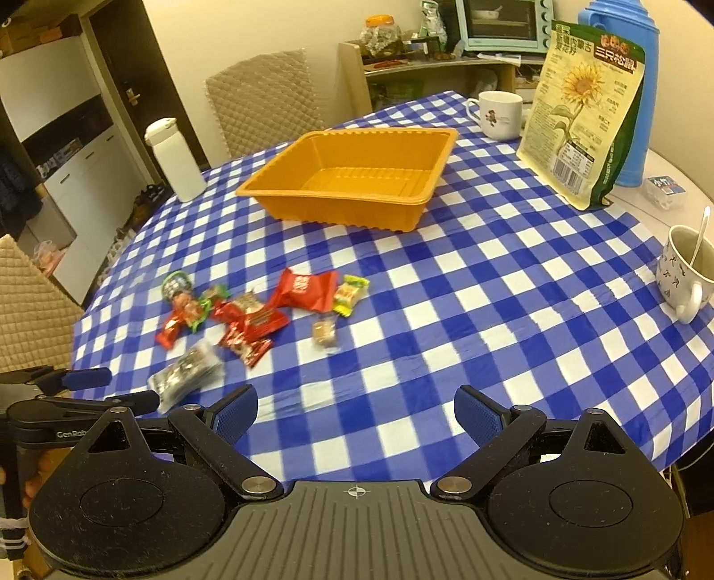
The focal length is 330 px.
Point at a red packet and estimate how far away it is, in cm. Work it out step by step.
Pixel: (296, 291)
Edges: (277, 286), (334, 292)
Size in pixels = √((334 − 277)² + (292 − 286)²) = 57 px
Physical size ≈ 6.2 cm
Distance from the camera = focal length × physical size ÷ size in pixels = 330 × 6.2 ÷ 57 = 35.9 cm
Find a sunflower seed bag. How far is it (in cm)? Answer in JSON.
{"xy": [576, 142], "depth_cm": 34.0}
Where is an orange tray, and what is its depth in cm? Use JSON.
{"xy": [370, 178], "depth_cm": 50.6}
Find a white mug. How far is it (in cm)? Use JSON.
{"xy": [499, 107], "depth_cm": 47.4}
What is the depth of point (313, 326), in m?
0.325
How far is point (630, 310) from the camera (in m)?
0.262
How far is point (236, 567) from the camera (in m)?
0.036
